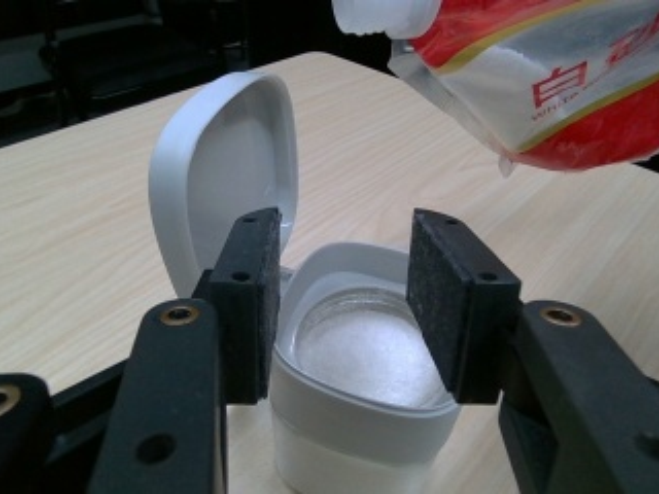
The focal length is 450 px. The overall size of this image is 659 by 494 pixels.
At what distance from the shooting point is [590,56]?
165 mm

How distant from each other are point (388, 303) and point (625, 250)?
26.5 centimetres

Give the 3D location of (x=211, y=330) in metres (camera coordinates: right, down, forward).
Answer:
(-0.019, 0.013, 0.069)

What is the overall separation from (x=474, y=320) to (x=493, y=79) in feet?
0.394

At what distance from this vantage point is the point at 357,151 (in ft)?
1.500

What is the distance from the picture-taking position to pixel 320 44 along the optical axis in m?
1.307

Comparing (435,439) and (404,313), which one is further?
(404,313)

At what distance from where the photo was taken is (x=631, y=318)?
30.6 centimetres

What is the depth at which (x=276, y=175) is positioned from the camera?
7.28 inches

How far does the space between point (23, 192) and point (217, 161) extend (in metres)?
0.335

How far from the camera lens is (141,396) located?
0.056 meters

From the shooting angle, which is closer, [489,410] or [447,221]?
[447,221]

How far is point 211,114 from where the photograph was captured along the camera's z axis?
4.60 inches

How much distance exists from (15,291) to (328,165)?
27.6cm

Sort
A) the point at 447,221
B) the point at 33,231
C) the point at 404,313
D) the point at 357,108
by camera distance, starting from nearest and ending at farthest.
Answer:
the point at 447,221
the point at 404,313
the point at 33,231
the point at 357,108

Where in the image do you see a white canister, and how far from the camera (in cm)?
(365, 402), 13.9 cm

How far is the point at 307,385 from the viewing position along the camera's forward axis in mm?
144

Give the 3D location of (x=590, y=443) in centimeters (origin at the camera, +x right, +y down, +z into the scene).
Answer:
(3.0, 2.3, 5.2)
